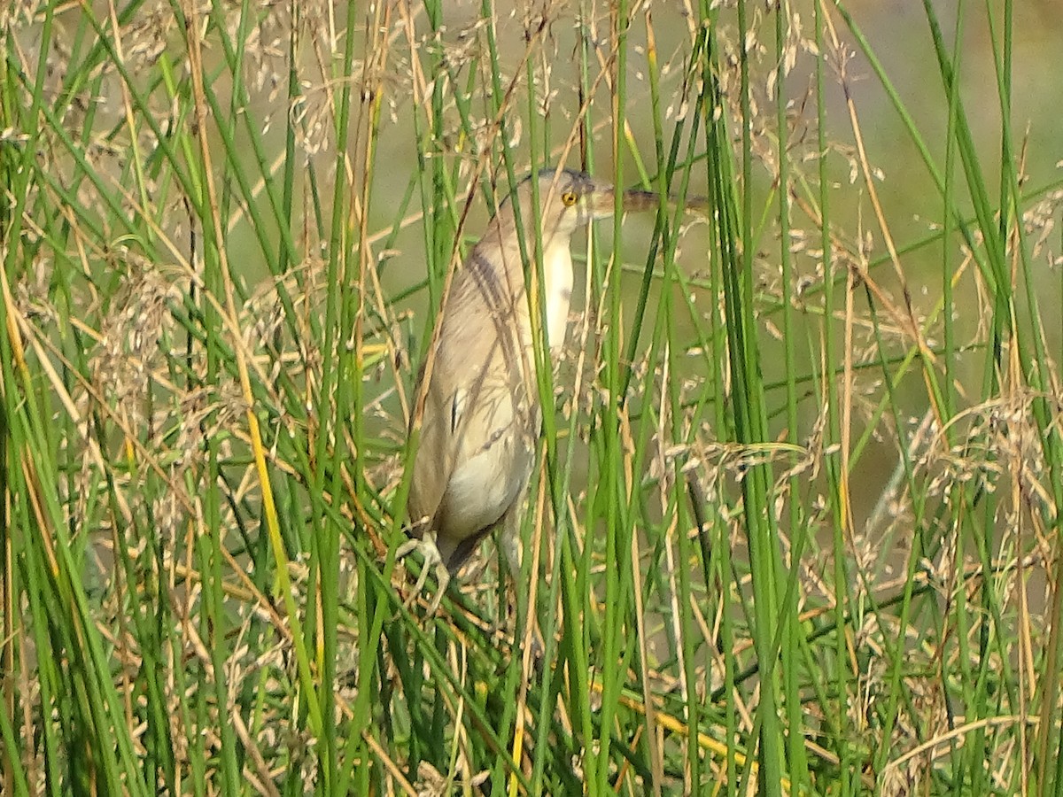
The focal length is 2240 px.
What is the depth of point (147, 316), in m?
0.726
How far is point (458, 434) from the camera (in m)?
1.030
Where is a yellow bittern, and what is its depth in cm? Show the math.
Position in the image: (494, 373)
Endpoints: (434, 609), (558, 172)
Apparent size = √((558 - 434)² + (609 - 172)²) = 454 px
Physical size ≈ 21.0 cm
Depth = focal length · physical size / apparent size = 2240 · 21.0 / 454 = 103.6 cm
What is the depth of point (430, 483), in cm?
106.2
